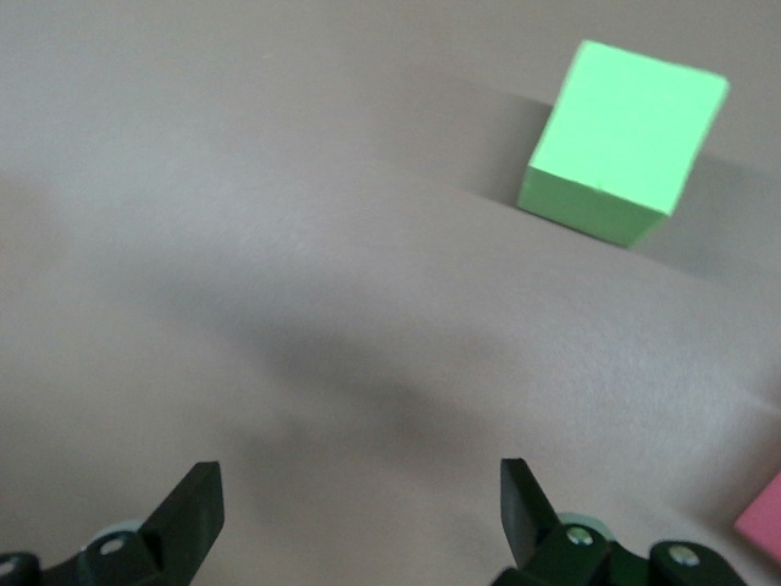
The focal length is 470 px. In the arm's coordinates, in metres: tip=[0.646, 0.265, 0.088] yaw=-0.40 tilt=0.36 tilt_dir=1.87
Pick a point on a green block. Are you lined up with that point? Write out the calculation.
Green block: at (632, 115)
Where the gripper would land: (412, 432)
Error right in the image ~ 0.106 m
Error up in the image ~ 0.136 m
Image right, in the arm's axes = (cos(yaw), sin(yaw)) = (cos(-0.40), sin(-0.40)) = (0.921, -0.389)
Image up, in the arm's axes = (-sin(yaw), cos(yaw)) = (0.389, 0.921)
Move = error right * image right + error up * image up = 0.106 * (0.921, -0.389) + 0.136 * (0.389, 0.921) = (0.151, 0.084) m
Target = tip + move = (0.646, 0.265) + (0.151, 0.084) = (0.797, 0.349) m
Distance to move = sqrt(0.151**2 + 0.084**2) = 0.173 m
Lined up (within 0.02 m)? 0.173 >= 0.02, so no
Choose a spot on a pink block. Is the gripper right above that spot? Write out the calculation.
Pink block: at (758, 524)
Where the gripper would land: (412, 432)
Error right in the image ~ 0.152 m
Error up in the image ~ -0.034 m
Image right, in the arm's axes = (cos(yaw), sin(yaw)) = (cos(-0.40), sin(-0.40)) = (0.921, -0.389)
Image up, in the arm's axes = (-sin(yaw), cos(yaw)) = (0.389, 0.921)
Move = error right * image right + error up * image up = 0.152 * (0.921, -0.389) + (-0.034) * (0.389, 0.921) = (0.127, -0.090) m
Target = tip + move = (0.646, 0.265) + (0.127, -0.090) = (0.773, 0.175) m
Distance to move = sqrt(0.127**2 + (-0.090)**2) = 0.156 m
Lined up (within 0.02 m)? 0.156 >= 0.02, so no
